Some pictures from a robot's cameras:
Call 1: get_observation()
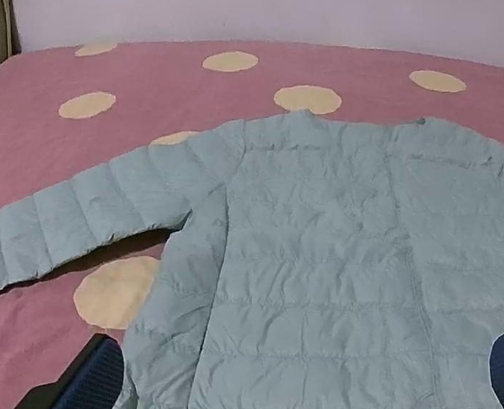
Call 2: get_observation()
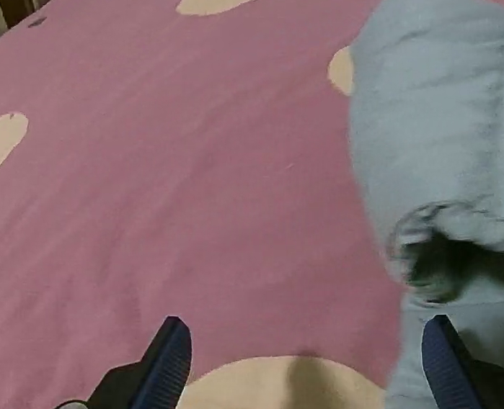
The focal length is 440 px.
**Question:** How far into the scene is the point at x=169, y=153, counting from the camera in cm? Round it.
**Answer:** 28 centimeters

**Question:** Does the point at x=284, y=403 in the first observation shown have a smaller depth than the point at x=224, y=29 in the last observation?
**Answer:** Yes

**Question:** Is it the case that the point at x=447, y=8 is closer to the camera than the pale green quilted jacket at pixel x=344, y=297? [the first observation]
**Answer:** No

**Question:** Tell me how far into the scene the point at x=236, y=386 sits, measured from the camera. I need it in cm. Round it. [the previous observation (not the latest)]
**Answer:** 31 centimeters

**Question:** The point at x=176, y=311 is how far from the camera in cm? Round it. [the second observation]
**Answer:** 19 centimeters

